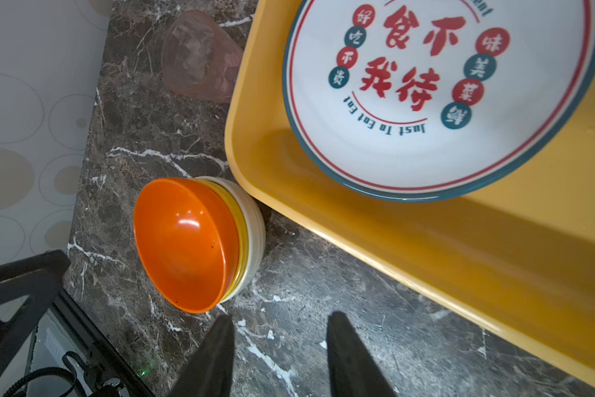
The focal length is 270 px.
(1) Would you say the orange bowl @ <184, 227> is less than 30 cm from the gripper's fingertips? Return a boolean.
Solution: true
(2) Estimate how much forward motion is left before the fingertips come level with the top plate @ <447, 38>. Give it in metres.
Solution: around 0.15 m
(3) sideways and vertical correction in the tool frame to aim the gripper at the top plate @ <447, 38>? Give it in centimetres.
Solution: 12 cm right / 8 cm up
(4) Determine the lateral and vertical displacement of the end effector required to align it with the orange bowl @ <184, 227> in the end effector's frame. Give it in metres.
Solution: 0.10 m left / 0.08 m down
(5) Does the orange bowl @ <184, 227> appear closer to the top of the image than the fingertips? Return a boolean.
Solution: true
